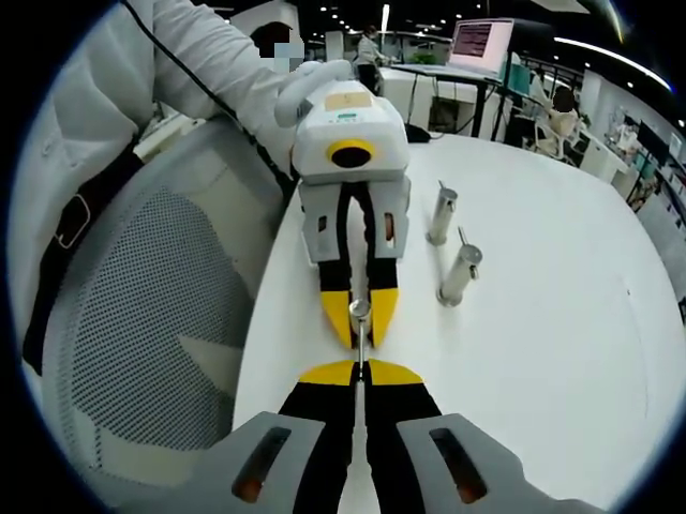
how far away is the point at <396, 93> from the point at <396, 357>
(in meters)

Taking depth into account, the point at <396, 357> and the point at <396, 93> are 1.976 m apart.

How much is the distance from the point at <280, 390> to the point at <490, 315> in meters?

The distance from the point at <280, 390> to the point at <490, 315> is 0.201 m.

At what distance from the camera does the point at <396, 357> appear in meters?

From the viewpoint of this photo, the point at <396, 357> is 0.171 m away.

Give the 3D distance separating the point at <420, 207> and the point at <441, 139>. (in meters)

The real-world distance between the point at <420, 207> and the point at <441, 139> is approximately 0.284 m.

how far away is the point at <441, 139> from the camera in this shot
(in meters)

From where the picture was taken, the point at <441, 139> is about 0.442 m away.

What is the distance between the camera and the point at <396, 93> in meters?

The point at <396, 93> sits 1.466 m from the camera.

